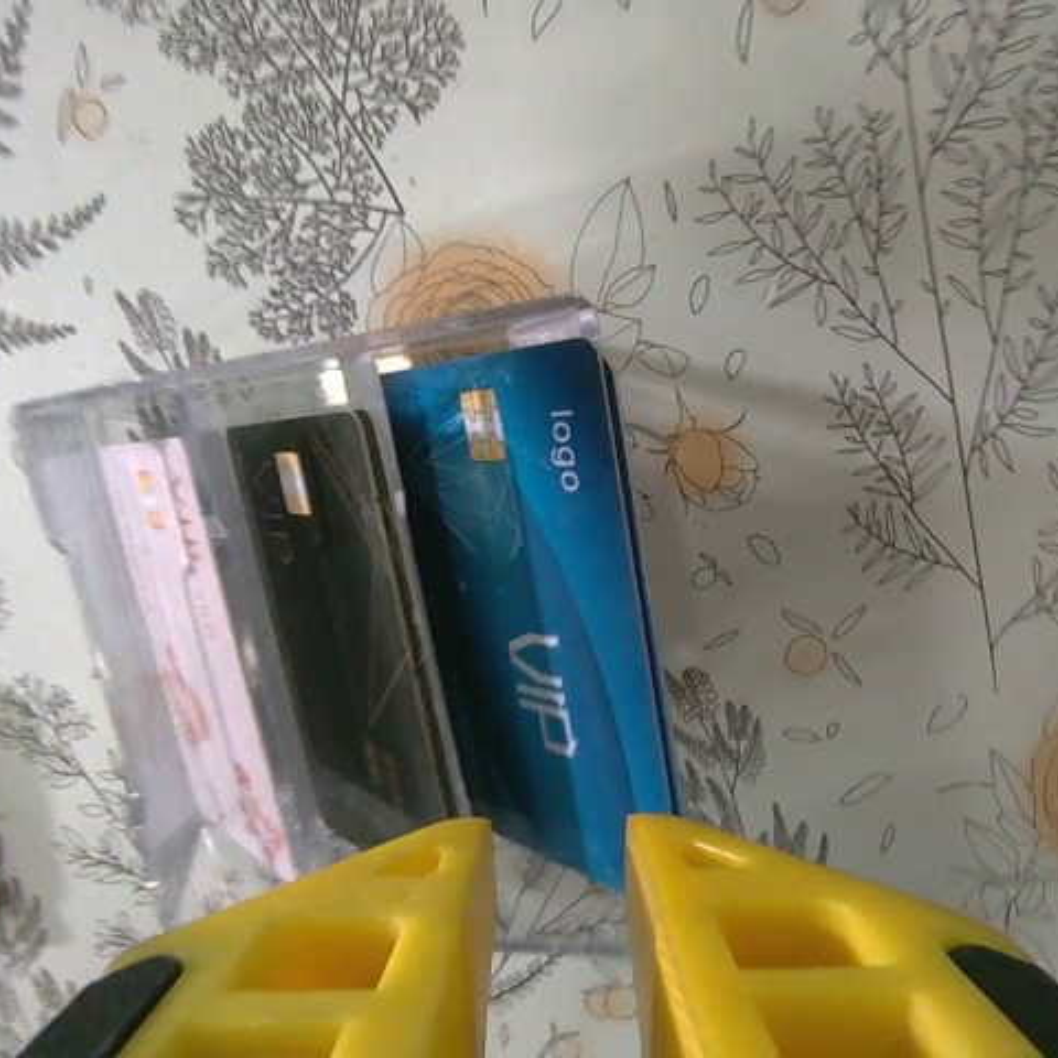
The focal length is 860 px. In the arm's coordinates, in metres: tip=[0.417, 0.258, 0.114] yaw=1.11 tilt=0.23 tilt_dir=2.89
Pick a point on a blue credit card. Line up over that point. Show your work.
Blue credit card: at (508, 439)
Where the gripper would land: (570, 708)
Gap right in the picture: about -0.009 m
Gap up in the picture: about 0.040 m
Picture right, in the arm's axes = (cos(yaw), sin(yaw)) = (cos(1.11), sin(1.11)) = (0.445, 0.896)
Picture up, in the arm's axes = (-sin(yaw), cos(yaw)) = (-0.896, 0.445)
Move = gap right * picture right + gap up * picture up = -0.009 * (0.445, 0.896) + 0.040 * (-0.896, 0.445) = (-0.040, 0.010) m
Goal = tip + move = (0.417, 0.258) + (-0.040, 0.010) = (0.377, 0.268) m
Length of the move = sqrt((-0.040)^2 + 0.010^2) = 0.041 m
Lined up before moving (within 0.02 m)? 0.041 >= 0.02, so no
